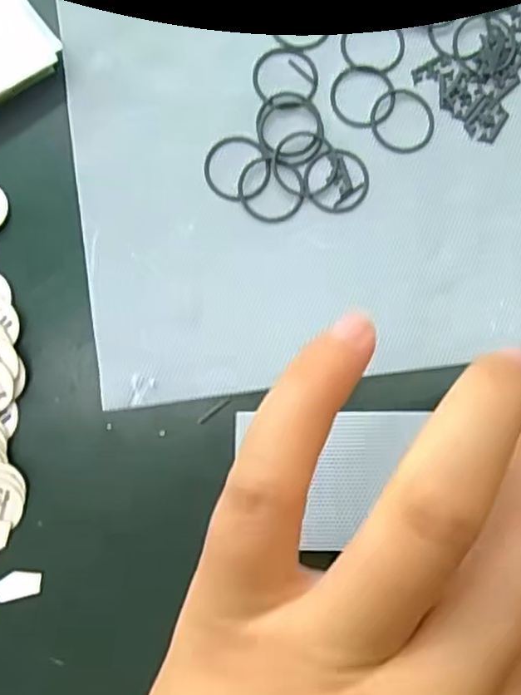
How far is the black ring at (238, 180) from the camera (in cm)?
19.1
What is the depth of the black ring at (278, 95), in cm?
19.5
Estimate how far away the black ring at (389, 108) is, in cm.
19.7
